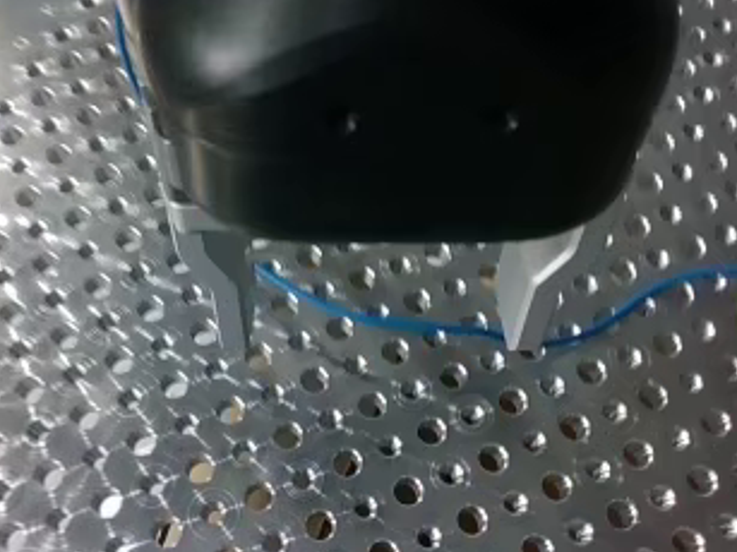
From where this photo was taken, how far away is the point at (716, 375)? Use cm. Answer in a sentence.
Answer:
Relative to the camera, the point at (716, 375) sits at a depth of 24.3 cm.
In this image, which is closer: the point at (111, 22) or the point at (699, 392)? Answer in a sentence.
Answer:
In the comparison between the point at (111, 22) and the point at (699, 392), the closer to the camera is the point at (699, 392).
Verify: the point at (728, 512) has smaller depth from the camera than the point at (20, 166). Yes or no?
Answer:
yes
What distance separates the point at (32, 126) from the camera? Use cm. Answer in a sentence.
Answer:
From the viewpoint of this photo, the point at (32, 126) is 27.0 cm away.
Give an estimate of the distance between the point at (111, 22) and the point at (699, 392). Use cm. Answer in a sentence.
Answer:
A straight line from the point at (111, 22) to the point at (699, 392) would be 25.8 cm long.
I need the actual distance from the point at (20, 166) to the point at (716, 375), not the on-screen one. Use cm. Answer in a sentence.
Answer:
The actual distance between the point at (20, 166) and the point at (716, 375) is close to 25.1 cm.
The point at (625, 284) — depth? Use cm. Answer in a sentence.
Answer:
The distance from the camera to the point at (625, 284) is 25.6 cm.
